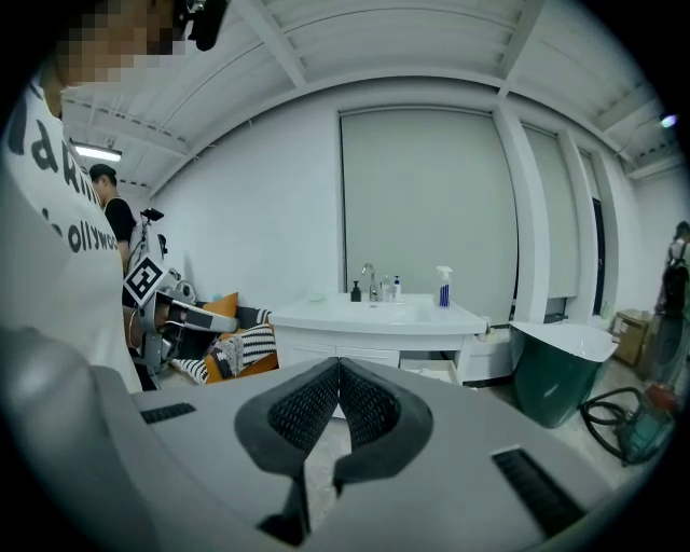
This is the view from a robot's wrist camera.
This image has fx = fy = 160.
### Where in the image can you see a cabinet?
(367, 354)

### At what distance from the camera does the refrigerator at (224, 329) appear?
Not in this picture.

### Going by depth from the camera, is the spot at (360, 174) the nearer one relative to the spot at (358, 328)?
No.

